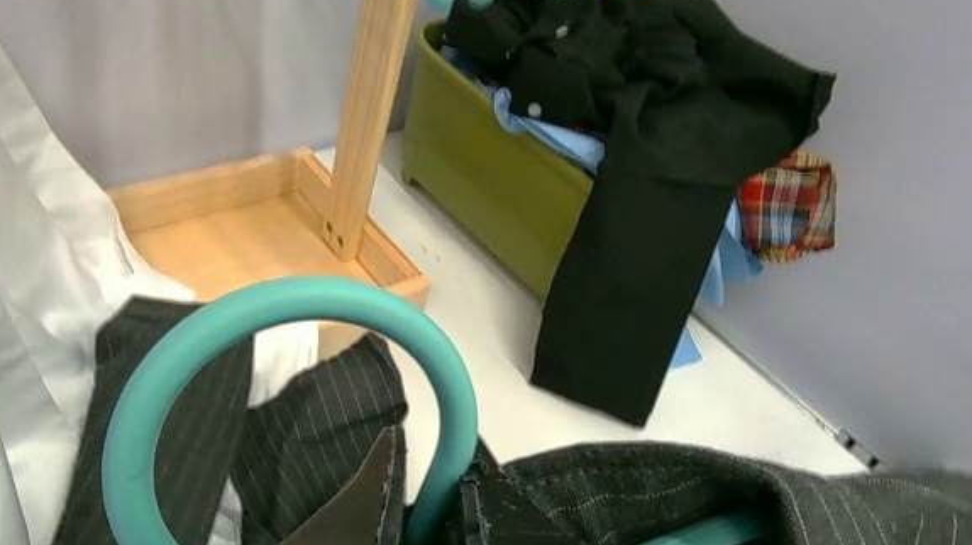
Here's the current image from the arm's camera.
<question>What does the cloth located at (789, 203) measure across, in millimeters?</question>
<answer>85</answer>
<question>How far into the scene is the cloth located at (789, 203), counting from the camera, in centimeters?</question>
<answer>58.4</answer>
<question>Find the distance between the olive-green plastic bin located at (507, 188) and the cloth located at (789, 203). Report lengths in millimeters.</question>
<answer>262</answer>
